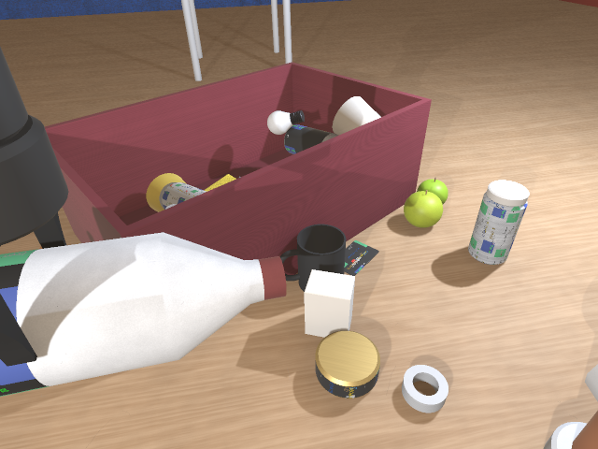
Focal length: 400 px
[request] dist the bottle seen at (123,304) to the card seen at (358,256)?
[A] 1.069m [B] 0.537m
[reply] [B]
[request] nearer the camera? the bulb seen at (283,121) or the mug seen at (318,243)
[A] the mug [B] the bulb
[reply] [A]
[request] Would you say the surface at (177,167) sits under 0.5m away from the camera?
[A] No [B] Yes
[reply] [A]
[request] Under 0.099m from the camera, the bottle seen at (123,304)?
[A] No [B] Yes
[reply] [A]
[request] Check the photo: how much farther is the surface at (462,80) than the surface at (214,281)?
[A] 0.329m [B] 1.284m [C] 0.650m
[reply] [B]
